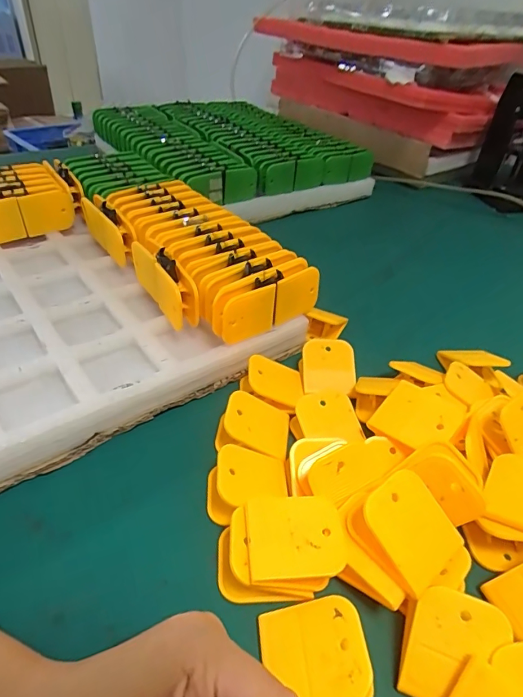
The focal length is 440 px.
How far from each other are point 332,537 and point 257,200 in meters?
0.522

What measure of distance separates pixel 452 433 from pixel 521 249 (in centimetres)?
56.5

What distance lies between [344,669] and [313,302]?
0.980 feet

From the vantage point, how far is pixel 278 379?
38.1cm

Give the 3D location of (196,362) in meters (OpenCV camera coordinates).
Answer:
(-0.054, 0.011, 0.362)

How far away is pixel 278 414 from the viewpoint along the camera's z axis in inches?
14.03

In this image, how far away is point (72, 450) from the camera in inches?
12.52

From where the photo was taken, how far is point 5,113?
1.398m

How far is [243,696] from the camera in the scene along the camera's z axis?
0.151 metres

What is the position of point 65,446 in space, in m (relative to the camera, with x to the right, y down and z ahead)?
(-0.141, 0.070, 0.312)

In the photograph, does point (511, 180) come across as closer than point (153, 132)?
No

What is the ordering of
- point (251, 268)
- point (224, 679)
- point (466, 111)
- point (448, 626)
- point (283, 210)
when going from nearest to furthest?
1. point (224, 679)
2. point (448, 626)
3. point (251, 268)
4. point (283, 210)
5. point (466, 111)

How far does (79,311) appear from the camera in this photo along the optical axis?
0.421 m

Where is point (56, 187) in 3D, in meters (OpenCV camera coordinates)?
(-0.244, -0.191, 0.518)

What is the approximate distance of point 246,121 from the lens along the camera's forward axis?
826 millimetres

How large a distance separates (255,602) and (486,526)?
151 millimetres

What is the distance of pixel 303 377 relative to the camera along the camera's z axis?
0.390 meters

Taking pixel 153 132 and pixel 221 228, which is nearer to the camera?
pixel 221 228

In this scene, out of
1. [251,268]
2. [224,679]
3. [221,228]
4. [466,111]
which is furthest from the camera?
[466,111]

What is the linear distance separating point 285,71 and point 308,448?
0.961 m

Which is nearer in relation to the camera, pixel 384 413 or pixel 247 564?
pixel 247 564

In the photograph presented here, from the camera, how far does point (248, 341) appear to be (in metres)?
0.390

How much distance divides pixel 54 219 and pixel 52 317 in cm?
17.7
